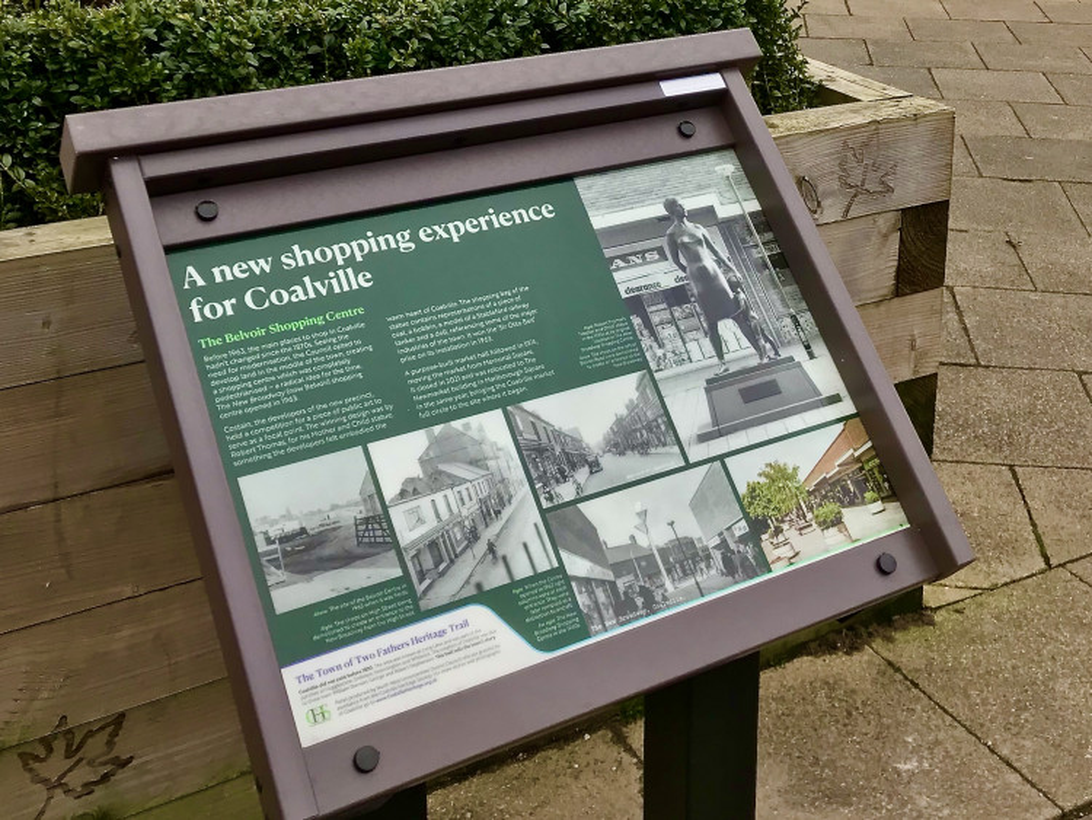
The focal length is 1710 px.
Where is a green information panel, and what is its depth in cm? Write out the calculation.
Location: (517, 424)
Endpoints: (232, 476), (837, 372)
Size in the image = √((837 - 232)² + (476 - 372)²) = 614 px
Real size ≈ 77.7 cm
Distance from the camera = focal length · real size / size in the image = 1710 · 77.7 / 614 = 216.4 cm
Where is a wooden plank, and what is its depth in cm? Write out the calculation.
Location: (868, 155)
Endpoints: (782, 156), (951, 152)
Size in the image = √((951 - 782)² + (156 - 152)²) = 169 px
Real size ≈ 33.1 cm
Distance from the camera = focal length · real size / size in the image = 1710 · 33.1 / 169 = 334.9 cm
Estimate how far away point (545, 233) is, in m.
2.264
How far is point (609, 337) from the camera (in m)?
2.248
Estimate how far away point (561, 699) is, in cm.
208.5
